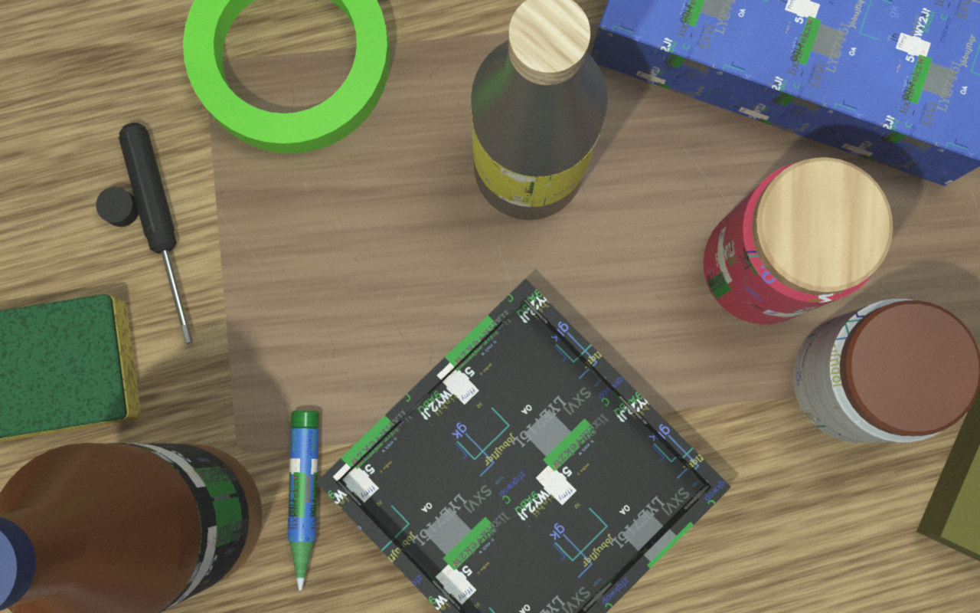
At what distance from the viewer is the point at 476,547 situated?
690 millimetres

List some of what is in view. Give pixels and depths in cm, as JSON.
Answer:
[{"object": "tray", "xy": [524, 473], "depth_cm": 69.4}, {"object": "screwdriver", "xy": [152, 205], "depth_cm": 69.7}]

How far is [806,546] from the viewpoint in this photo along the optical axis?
2.277ft

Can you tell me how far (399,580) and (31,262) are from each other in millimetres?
261

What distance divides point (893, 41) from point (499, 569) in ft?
1.10

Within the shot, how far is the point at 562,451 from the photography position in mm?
695

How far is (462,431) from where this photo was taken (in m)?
0.70

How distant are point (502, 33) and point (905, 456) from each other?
0.32 m

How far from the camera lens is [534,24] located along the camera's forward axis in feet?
1.59

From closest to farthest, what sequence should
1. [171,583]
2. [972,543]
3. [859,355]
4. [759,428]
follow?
[171,583] → [859,355] → [972,543] → [759,428]

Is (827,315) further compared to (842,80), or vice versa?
(827,315)

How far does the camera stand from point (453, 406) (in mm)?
697

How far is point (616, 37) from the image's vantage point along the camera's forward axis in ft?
2.19

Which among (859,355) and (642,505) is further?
(642,505)

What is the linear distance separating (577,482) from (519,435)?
0.04 meters

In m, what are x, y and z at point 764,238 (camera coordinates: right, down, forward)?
(0.120, -0.030, 0.574)

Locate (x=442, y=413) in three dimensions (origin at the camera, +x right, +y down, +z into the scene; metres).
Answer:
(-0.025, 0.057, 0.697)

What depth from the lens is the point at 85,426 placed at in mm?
682
